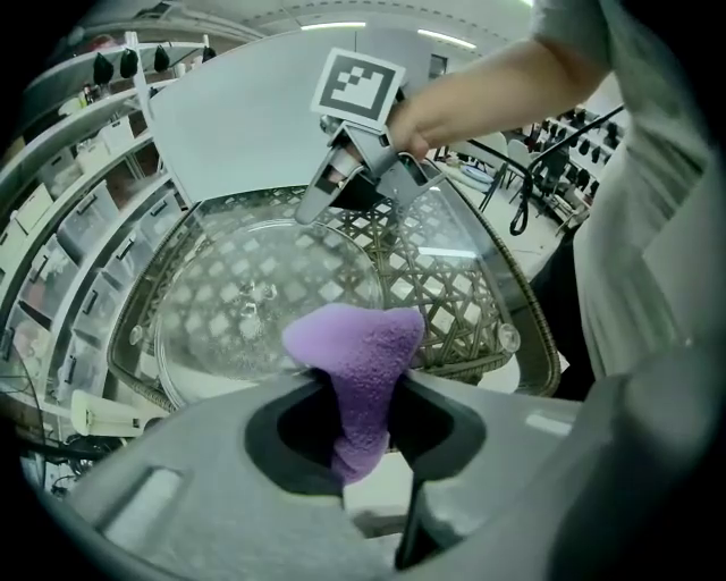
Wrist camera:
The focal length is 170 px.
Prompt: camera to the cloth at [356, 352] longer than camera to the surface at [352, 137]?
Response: No

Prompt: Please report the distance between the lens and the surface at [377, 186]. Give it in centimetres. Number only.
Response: 17.4

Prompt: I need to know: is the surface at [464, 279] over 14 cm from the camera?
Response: Yes

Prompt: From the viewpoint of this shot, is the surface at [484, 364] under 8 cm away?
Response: No

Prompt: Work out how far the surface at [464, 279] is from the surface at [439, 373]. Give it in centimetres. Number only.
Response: 12.4

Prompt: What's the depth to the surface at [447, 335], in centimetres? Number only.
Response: 16.1

